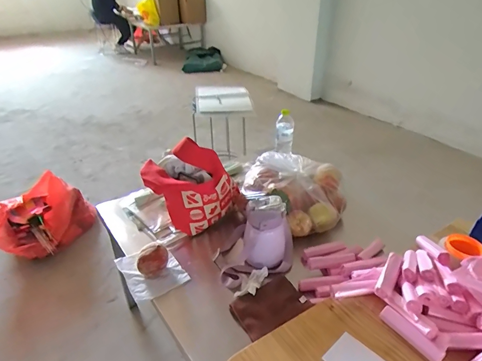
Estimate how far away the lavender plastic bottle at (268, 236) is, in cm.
88.0
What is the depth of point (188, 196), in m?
0.95
